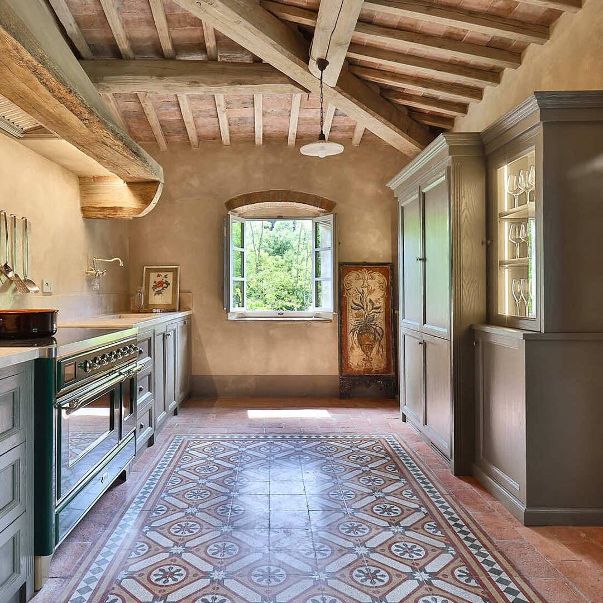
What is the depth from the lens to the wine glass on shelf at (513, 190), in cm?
305.3
